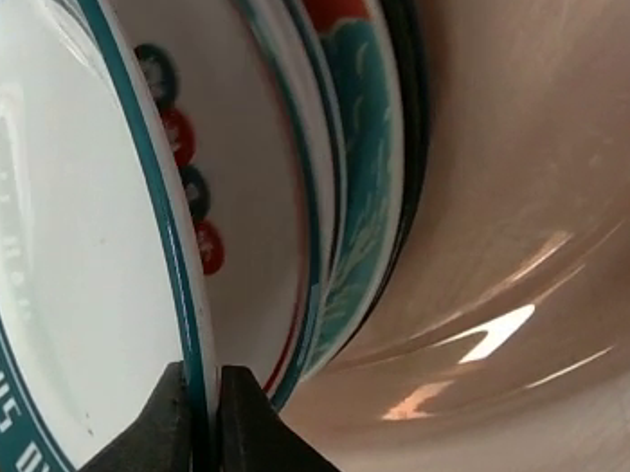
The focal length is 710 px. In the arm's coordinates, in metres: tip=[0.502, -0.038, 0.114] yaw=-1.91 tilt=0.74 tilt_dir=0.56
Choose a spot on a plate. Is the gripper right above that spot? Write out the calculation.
Plate: at (60, 202)
Where the gripper would land: (304, 313)
Error right in the image ≈ -0.066 m
Error up in the image ≈ 0.024 m
Image right, in the arm's axes = (cos(yaw), sin(yaw)) = (cos(-1.91), sin(-1.91)) = (-0.333, -0.943)
Image up, in the arm's axes = (-sin(yaw), cos(yaw)) = (0.943, -0.333)
Move = error right · image right + error up · image up = -0.066 · (-0.333, -0.943) + 0.024 · (0.943, -0.333) = (0.045, 0.054) m
New position = tip + move = (0.502, -0.038) + (0.045, 0.054) = (0.547, 0.016) m
Distance to move = √(0.045² + 0.054²) = 0.070 m
Lined up (within 0.02 m)? 0.070 ≥ 0.02, so no
